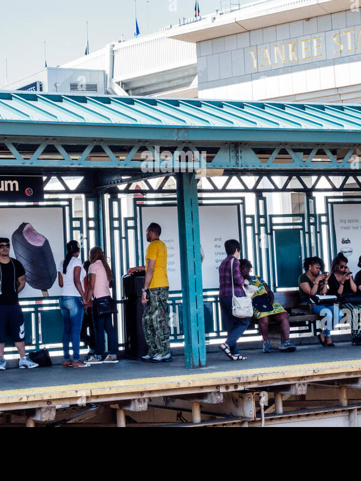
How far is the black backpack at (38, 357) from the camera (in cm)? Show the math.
Edge pixels: (28, 357), (50, 357)
Physical span ≈ 30.9 cm
Span in pixels = 50 − 28 = 22 px
Focal length ≈ 890 px
Distance = focal length × physical span ÷ span in pixels = 890 × 30.9 ÷ 22 = 1250.0 cm
